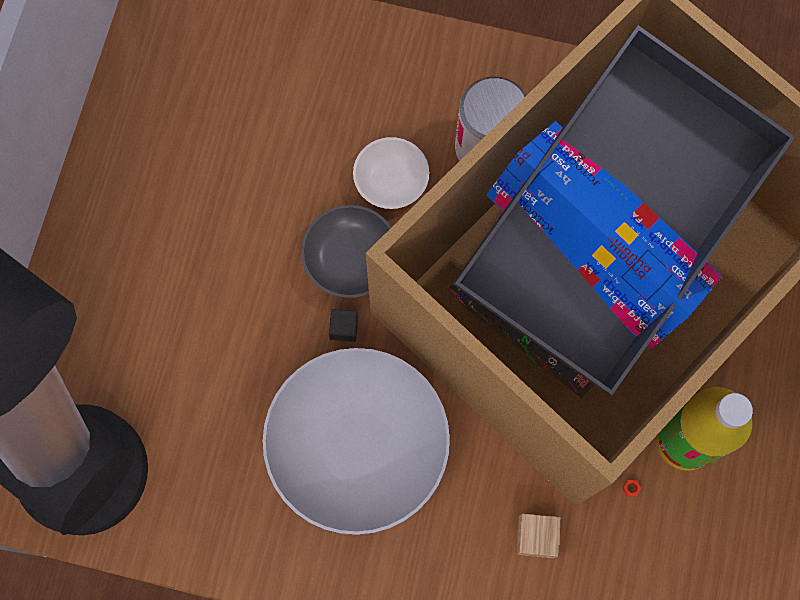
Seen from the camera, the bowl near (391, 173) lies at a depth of 1.3 metres.
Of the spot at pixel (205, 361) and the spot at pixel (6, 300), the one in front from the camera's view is the spot at pixel (6, 300).
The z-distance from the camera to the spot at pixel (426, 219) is 1.1 metres.
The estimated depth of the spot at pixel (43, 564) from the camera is 1.9 metres.
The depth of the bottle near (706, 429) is 1.1 metres.
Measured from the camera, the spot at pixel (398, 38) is 1.4 metres away.
